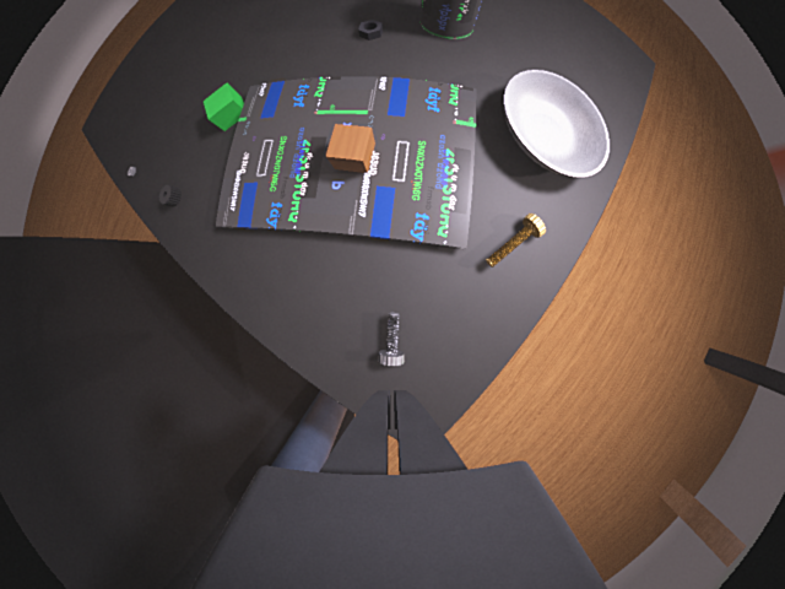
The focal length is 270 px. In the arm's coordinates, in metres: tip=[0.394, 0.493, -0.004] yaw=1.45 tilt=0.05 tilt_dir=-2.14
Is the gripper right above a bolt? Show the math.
Bolt: pixel (391, 351)
Going straight down, the gripper lands at: (395, 350)
Error right in the image: about -0.003 m
Error up in the image: about 0.000 m
Image right, in the arm's axes = (cos(yaw), sin(yaw)) = (cos(1.45), sin(1.45)) = (0.121, 0.993)
Image up, in the arm's axes = (-sin(yaw), cos(yaw)) = (-0.993, 0.121)
Move = error right * image right + error up * image up = -0.003 * (0.121, 0.993) + 0.000 * (-0.993, 0.121) = (0.000, -0.003) m
Goal = tip + move = (0.394, 0.493) + (0.000, -0.003) = (0.394, 0.490) m
Distance to move = sqrt(0.000^2 + (-0.003)^2) = 0.003 m
Lined up (within 0.02 m)? 0.003 < 0.02, so yes
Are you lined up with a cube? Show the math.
Cube: pixel (351, 147)
Going straight down, the gripper lands at: (395, 350)
Error right in the image: about -0.032 m
Error up in the image: about 0.171 m
Image right, in the arm's axes = (cos(yaw), sin(yaw)) = (cos(1.45), sin(1.45)) = (0.121, 0.993)
Image up, in the arm's axes = (-sin(yaw), cos(yaw)) = (-0.993, 0.121)
Move = error right * image right + error up * image up = -0.032 * (0.121, 0.993) + 0.171 * (-0.993, 0.121) = (-0.174, -0.011) m
Goal = tip + move = (0.394, 0.493) + (-0.174, -0.011) = (0.220, 0.482) m
Distance to move = sqrt((-0.174)^2 + (-0.011)^2) = 0.174 m
Lined up (within 0.02 m)? 0.174 >= 0.02, so no
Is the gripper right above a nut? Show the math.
Nut: pixel (371, 33)
Going straight down, the gripper lands at: (395, 350)
Error right in the image: about -0.022 m
Error up in the image: about 0.351 m
Image right, in the arm's axes = (cos(yaw), sin(yaw)) = (cos(1.45), sin(1.45)) = (0.121, 0.993)
Image up, in the arm's axes = (-sin(yaw), cos(yaw)) = (-0.993, 0.121)
Move = error right * image right + error up * image up = -0.022 * (0.121, 0.993) + 0.351 * (-0.993, 0.121) = (-0.351, 0.021) m
Goal = tip + move = (0.394, 0.493) + (-0.351, 0.021) = (0.043, 0.514) m
Distance to move = sqrt((-0.351)^2 + 0.021^2) = 0.352 m
Lined up (within 0.02 m)? 0.352 >= 0.02, so no
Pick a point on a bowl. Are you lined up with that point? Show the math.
Bowl: pixel (556, 124)
Going straight down, the gripper lands at: (395, 350)
Error right in the image: about 0.181 m
Error up in the image: about 0.236 m
Image right, in the arm's axes = (cos(yaw), sin(yaw)) = (cos(1.45), sin(1.45)) = (0.121, 0.993)
Image up, in the arm's axes = (-sin(yaw), cos(yaw)) = (-0.993, 0.121)
Move = error right * image right + error up * image up = 0.181 * (0.121, 0.993) + 0.236 * (-0.993, 0.121) = (-0.212, 0.208) m
Goal = tip + move = (0.394, 0.493) + (-0.212, 0.208) = (0.182, 0.701) m
Distance to move = sqrt((-0.212)^2 + 0.208^2) = 0.297 m
Lined up (within 0.02 m)? 0.297 >= 0.02, so no
